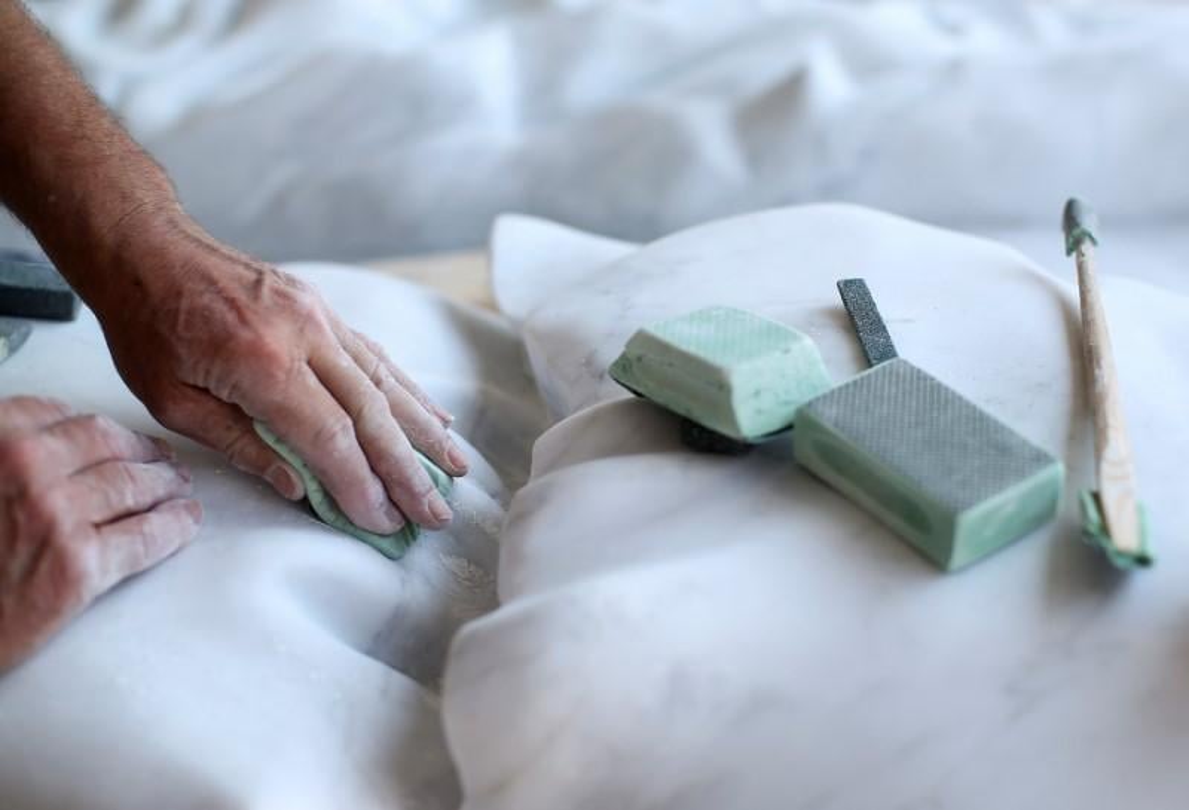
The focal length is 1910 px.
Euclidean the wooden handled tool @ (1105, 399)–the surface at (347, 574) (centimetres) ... 30.6
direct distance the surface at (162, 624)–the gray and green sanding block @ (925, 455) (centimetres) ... 29.4
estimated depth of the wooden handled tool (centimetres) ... 73.6
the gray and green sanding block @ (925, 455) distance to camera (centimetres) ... 68.0
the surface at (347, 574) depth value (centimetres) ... 76.7
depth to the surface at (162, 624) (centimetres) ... 72.8
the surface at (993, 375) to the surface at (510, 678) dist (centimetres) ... 23.8
